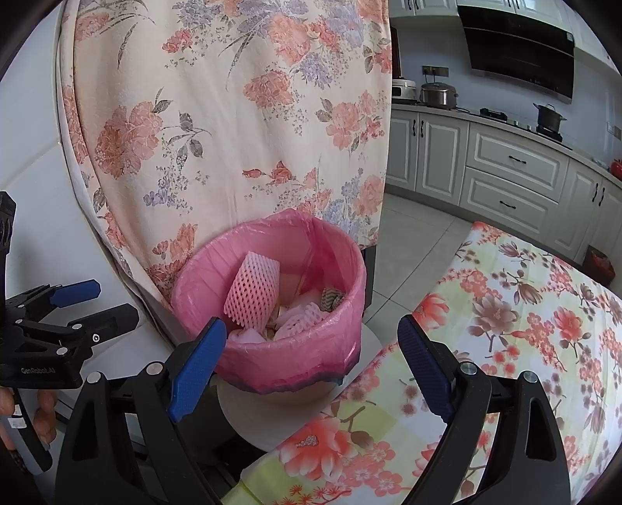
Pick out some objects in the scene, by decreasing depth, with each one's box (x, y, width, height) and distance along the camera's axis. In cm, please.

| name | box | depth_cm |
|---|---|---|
| white kitchen cabinet | [386, 110, 33, 80] | 168.3 |
| white rice cooker | [392, 78, 26, 22] | 146.9 |
| white kitchen cabinet | [416, 113, 53, 92] | 135.1 |
| silver cooking pot | [419, 82, 39, 27] | 125.3 |
| pink trash can | [171, 209, 195, 185] | 38.3 |
| pink foam fruit net | [224, 252, 56, 81] | 35.8 |

